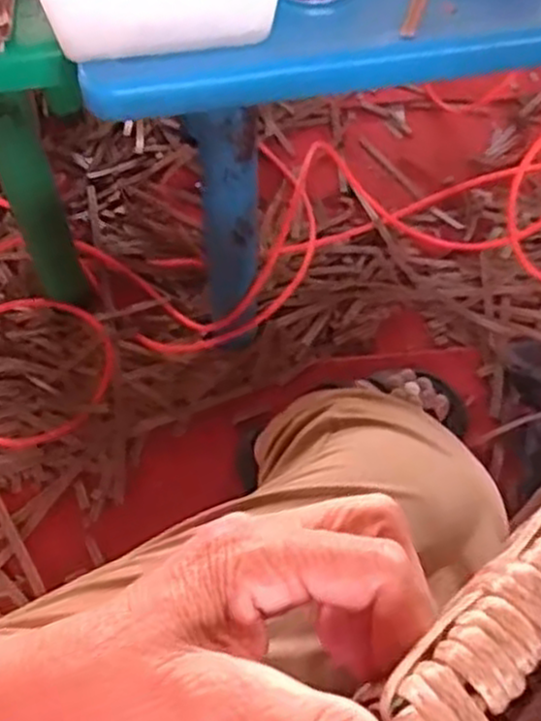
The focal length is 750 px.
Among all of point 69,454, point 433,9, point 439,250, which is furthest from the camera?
point 439,250

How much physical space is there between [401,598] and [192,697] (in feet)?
0.209

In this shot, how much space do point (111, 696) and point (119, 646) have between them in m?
0.012

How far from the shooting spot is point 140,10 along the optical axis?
0.520 metres

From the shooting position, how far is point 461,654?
0.679ft

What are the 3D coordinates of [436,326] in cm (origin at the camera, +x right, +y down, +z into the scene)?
(21.9, -5.3, 103.2)

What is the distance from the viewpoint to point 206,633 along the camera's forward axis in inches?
8.71

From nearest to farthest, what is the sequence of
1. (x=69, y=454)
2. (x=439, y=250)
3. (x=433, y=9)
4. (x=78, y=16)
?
(x=78, y=16) < (x=433, y=9) < (x=69, y=454) < (x=439, y=250)

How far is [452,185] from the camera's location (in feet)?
3.884

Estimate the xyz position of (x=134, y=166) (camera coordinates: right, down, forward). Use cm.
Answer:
(-22.4, -32.1, 118.5)

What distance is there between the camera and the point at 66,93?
1.298 metres

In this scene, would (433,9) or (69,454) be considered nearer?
(433,9)

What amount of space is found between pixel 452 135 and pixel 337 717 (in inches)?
45.59

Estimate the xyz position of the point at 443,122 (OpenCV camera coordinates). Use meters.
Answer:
(0.286, -0.402, 1.240)

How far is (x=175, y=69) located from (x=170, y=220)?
1.940 feet

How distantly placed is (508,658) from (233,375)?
770 millimetres

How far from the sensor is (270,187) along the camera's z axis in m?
1.196

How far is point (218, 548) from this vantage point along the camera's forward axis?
0.761 feet

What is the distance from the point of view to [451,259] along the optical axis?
109.8 cm

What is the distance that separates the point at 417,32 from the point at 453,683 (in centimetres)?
51.8

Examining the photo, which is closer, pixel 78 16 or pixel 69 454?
pixel 78 16

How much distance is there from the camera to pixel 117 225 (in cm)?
114.4
